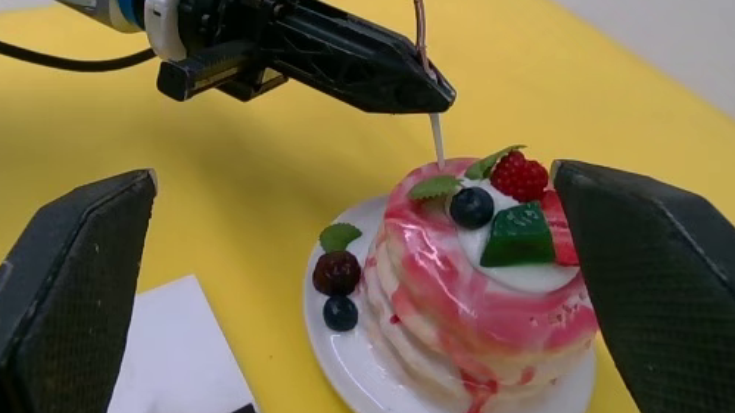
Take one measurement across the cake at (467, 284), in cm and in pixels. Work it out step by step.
Physical size ≈ 9.2 cm
Opposite edges: (430, 164), (507, 409)
Size in pixels = sqrt((507 - 430)^2 + (409 - 164)^2) = 257 px
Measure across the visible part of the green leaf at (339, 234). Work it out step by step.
Physical size ≈ 1.8 cm
Opposite edges: (323, 248), (352, 224)
Size in pixels = sqrt((352 - 323)^2 + (248 - 224)^2) = 38 px
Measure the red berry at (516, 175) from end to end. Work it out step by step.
Physical size ≈ 1.8 cm
Opposite edges: (496, 164), (544, 190)
Size in pixels = sqrt((544 - 496)^2 + (190 - 164)^2) = 55 px
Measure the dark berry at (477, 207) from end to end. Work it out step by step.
Physical size ≈ 1.5 cm
Opposite edges: (449, 207), (494, 207)
Size in pixels = 494 - 449 = 45 px
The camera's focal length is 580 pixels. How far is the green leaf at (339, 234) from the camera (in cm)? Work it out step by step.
Distance = focal length * physical size / size in pixels = 580 * 1.8 / 38 = 27.5 cm
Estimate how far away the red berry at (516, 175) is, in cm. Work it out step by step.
Distance = focal length * physical size / size in pixels = 580 * 1.8 / 55 = 19.0 cm
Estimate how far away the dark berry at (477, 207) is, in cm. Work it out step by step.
Distance = focal length * physical size / size in pixels = 580 * 1.5 / 45 = 19.3 cm
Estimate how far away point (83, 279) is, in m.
0.071
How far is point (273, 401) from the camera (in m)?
0.221
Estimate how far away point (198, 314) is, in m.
0.241
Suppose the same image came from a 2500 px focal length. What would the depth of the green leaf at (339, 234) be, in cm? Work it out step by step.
Distance = focal length * physical size / size in pixels = 2500 * 1.8 / 38 = 118.4 cm
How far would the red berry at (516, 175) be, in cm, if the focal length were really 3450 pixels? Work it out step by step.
Distance = focal length * physical size / size in pixels = 3450 * 1.8 / 55 = 112.9 cm
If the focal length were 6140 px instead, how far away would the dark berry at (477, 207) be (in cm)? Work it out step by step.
Distance = focal length * physical size / size in pixels = 6140 * 1.5 / 45 = 204.7 cm
